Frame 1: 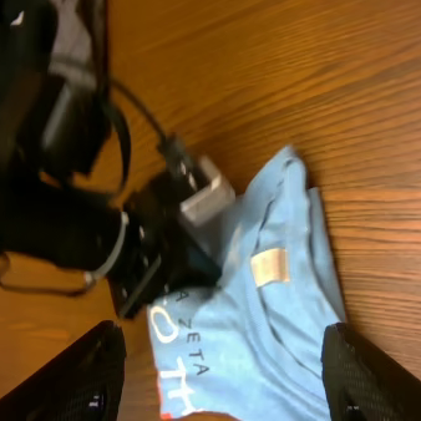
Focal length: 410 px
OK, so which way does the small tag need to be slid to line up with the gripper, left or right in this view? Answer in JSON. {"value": "left"}
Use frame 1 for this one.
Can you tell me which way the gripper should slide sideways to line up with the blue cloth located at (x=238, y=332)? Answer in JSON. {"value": "right"}
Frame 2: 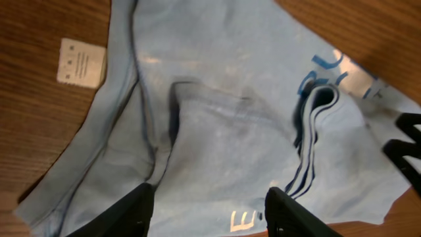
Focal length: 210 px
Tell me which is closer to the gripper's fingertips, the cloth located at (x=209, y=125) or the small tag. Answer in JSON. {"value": "cloth"}
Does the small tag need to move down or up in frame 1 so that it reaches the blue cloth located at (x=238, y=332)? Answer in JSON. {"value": "down"}
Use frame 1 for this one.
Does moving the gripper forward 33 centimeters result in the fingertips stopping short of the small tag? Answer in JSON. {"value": false}
